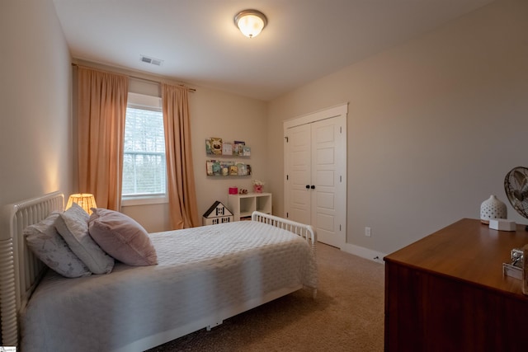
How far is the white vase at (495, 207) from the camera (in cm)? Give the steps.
Opposite edges: (488, 197), (488, 224)
True size: about 18.8 cm
Size in pixels = 224 - 197 = 27 px
Focal length: about 220 px
Depth = focal length * true size / size in pixels = 220 * 18.8 / 27 = 153.2 cm
